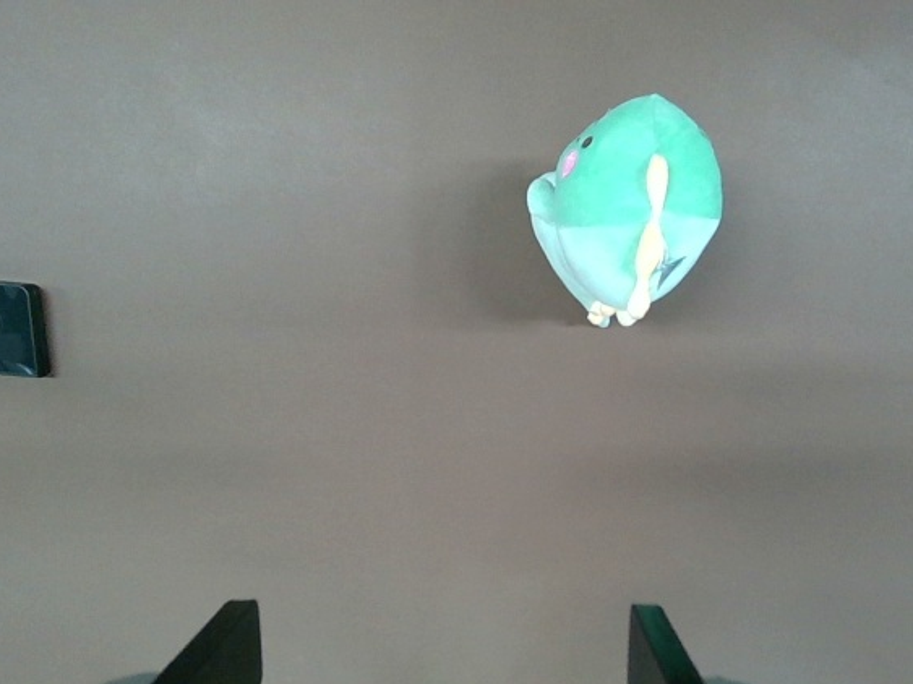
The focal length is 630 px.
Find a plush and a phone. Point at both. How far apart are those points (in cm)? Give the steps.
Plush: at (626, 211), depth ≈ 36.0 cm
Phone: at (7, 312), depth ≈ 55.0 cm
Difference across the image ≈ 50.8 cm
Depth difference = 55.0 - 36.0 = 19.0 cm
Distance = √(difference across the image² + depth difference²) = √(50.8² + 19.0²) = 54.2 cm
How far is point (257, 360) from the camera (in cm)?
57.2
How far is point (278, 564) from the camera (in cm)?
62.7
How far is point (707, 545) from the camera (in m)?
0.612
